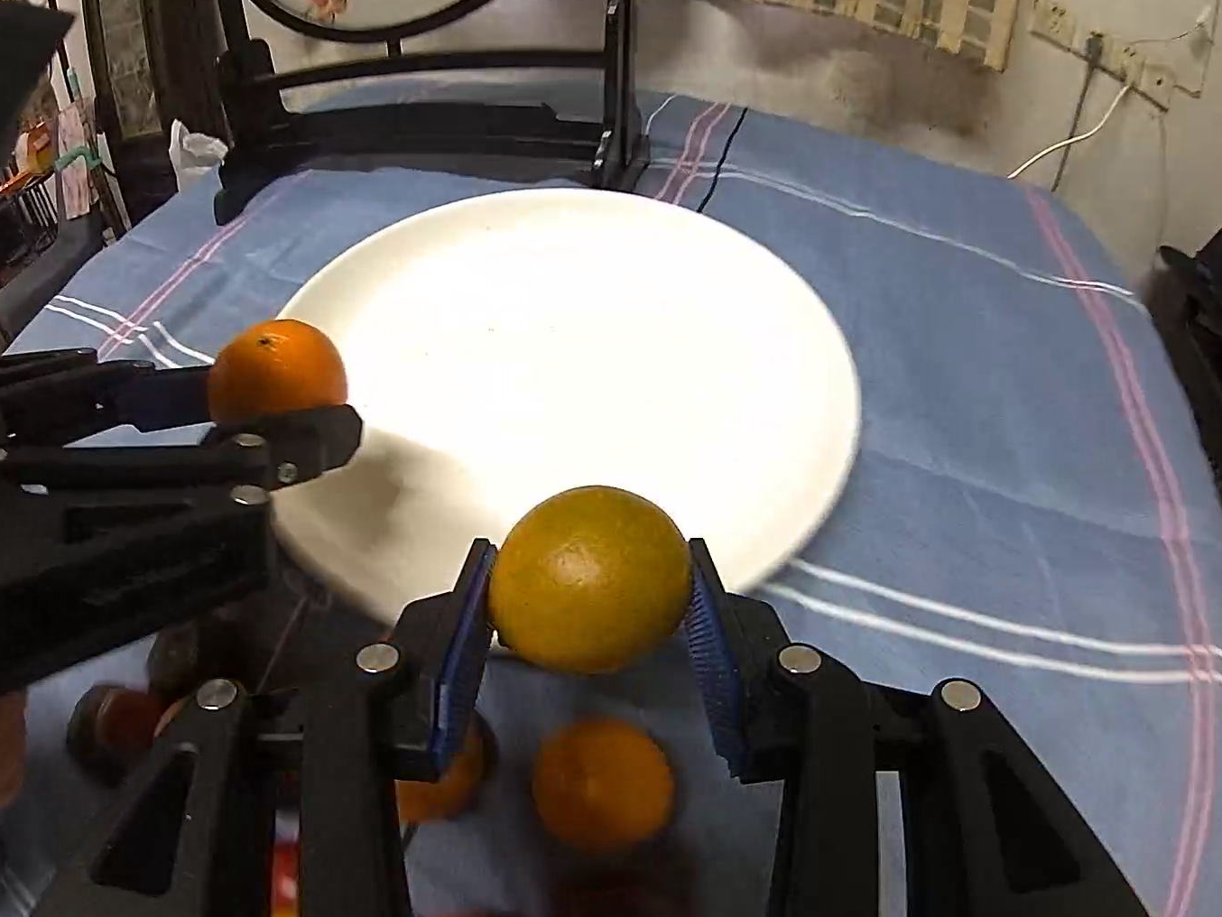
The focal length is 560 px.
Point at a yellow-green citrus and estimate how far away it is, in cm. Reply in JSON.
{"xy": [590, 578], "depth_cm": 9.8}
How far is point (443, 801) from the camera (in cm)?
12.0
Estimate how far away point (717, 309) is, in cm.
26.7
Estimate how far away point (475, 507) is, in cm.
20.2
